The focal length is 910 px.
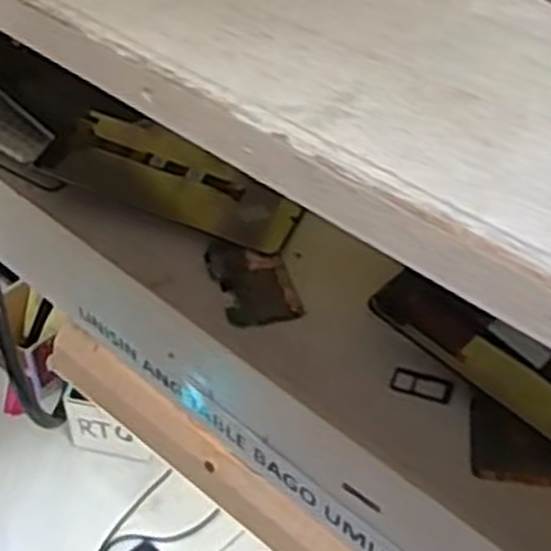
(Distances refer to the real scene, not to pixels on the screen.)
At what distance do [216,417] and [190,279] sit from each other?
86mm

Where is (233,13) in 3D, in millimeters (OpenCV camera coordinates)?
(-13, -79, 280)

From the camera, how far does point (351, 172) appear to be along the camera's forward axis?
0.226 m

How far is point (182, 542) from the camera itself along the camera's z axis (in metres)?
0.978

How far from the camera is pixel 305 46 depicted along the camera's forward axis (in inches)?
10.57

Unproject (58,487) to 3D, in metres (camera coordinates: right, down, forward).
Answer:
(-0.249, 0.244, 1.021)

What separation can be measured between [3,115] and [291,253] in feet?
0.729

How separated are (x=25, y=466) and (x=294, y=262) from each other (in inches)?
25.21

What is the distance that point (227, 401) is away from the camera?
0.521 m

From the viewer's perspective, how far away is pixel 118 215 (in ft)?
1.818

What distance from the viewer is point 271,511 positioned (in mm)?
534

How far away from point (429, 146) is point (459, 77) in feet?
0.107

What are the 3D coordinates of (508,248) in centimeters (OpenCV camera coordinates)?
(5.0, -0.6, 20.7)

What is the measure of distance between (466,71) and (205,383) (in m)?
0.308

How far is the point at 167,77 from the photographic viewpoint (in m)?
0.259

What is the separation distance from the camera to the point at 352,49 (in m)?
0.267

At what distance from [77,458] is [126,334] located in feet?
1.730

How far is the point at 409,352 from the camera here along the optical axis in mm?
483
